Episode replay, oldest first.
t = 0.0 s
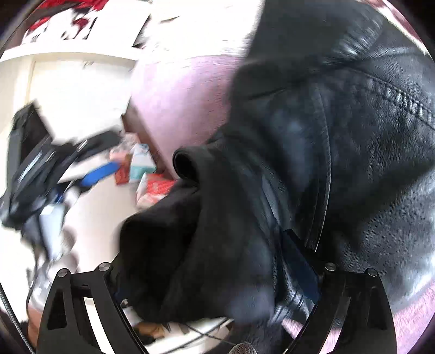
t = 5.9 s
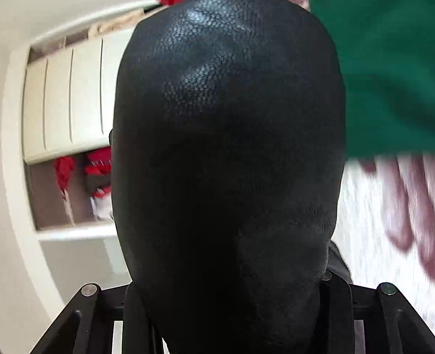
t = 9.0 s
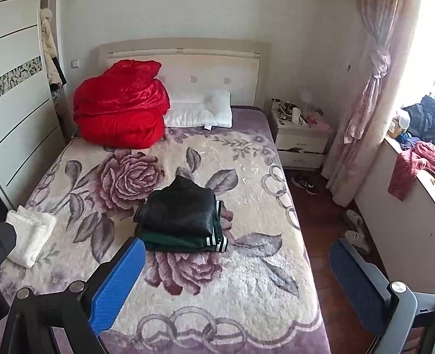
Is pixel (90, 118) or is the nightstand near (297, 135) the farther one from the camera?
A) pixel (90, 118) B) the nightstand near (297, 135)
B)
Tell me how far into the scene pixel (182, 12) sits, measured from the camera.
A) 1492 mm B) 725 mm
A)
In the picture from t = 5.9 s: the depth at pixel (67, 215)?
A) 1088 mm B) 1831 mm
B)
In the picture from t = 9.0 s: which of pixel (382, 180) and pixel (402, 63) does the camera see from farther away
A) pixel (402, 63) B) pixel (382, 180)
B)
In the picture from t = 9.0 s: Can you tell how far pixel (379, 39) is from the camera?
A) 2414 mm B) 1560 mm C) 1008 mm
C)
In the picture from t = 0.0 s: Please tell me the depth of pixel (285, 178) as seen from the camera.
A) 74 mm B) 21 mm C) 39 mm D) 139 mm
D)
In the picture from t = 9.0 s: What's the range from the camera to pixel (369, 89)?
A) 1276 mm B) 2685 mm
A)
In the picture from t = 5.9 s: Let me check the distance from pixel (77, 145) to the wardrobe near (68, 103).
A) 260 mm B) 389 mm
B)
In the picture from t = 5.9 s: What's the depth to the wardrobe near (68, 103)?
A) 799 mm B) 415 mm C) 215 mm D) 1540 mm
D)
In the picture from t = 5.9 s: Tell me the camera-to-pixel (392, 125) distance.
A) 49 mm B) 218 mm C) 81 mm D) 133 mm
B)
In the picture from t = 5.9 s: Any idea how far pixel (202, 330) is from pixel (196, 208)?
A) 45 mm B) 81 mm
A)
